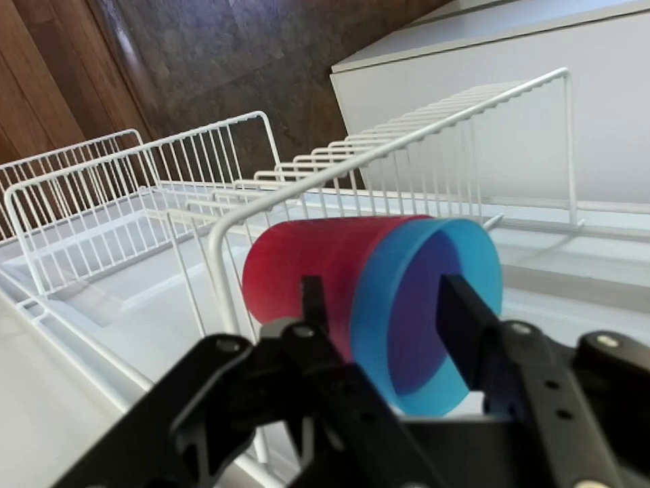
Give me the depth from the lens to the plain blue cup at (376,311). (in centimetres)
I'd say 17.0 centimetres.

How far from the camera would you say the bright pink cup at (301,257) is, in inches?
Roughly 8.1 inches.

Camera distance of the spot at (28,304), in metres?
I'd say 0.484 metres.

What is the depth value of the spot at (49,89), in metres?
Roughly 0.866 metres from the viewpoint.

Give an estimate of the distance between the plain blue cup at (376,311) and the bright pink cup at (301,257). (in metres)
approx 0.047 metres

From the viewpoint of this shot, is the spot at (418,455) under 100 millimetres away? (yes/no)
yes

